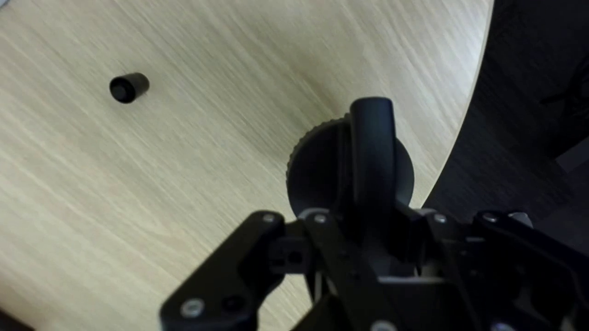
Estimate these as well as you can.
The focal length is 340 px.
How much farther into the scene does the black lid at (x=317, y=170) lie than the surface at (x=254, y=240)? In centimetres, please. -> 7.4
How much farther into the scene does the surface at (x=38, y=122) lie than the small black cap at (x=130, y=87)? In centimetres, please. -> 4.2
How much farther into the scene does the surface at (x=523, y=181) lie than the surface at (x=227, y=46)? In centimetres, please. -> 88.3
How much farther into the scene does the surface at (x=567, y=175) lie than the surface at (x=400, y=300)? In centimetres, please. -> 101.3
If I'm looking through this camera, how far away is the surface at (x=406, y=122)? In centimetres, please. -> 25.2
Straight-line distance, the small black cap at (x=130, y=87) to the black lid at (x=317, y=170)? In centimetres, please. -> 14.1
